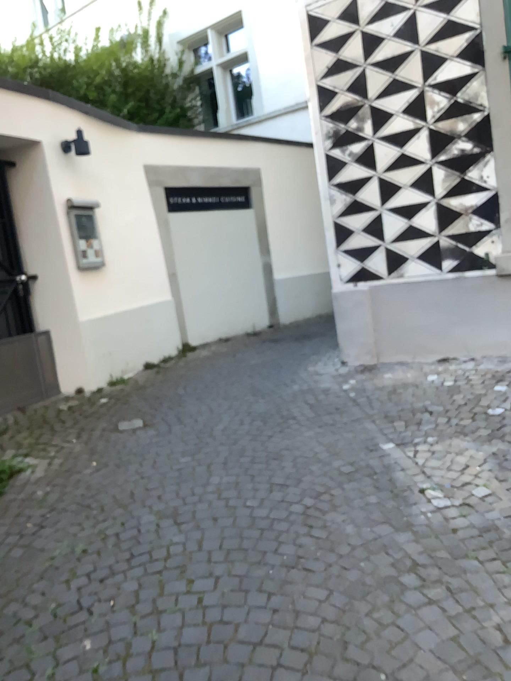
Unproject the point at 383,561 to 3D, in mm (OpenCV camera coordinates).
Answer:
(480, 850, 2139)

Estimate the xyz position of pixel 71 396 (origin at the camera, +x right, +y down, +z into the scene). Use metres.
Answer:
(-1.53, 0.53, 4.82)

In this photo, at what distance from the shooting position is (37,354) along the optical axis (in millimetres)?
4766

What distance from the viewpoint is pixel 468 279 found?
4.20 meters

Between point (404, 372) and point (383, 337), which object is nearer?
point (404, 372)

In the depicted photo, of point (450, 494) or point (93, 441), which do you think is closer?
point (450, 494)

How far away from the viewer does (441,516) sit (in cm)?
240

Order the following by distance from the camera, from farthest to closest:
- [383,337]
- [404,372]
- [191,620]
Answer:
[383,337]
[404,372]
[191,620]

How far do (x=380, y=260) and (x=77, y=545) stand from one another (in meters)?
3.14

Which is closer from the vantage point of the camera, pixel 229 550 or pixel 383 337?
pixel 229 550

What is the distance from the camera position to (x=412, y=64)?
4.11 meters

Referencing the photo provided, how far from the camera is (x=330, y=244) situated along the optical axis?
4844 millimetres

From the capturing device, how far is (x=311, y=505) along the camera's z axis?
2.61 m

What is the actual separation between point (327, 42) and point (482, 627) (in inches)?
164

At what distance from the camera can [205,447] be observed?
11.3 ft

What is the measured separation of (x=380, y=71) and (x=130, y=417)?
10.3 feet

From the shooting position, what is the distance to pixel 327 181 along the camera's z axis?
15.5ft

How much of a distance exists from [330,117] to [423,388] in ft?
7.39

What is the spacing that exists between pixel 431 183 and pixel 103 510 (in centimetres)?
315

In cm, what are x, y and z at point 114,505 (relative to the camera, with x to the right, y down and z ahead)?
(-68, 84, 279)

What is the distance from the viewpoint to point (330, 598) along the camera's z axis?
6.42 feet

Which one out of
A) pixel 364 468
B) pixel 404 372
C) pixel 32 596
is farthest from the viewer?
pixel 404 372

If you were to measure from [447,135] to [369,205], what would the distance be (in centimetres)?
75
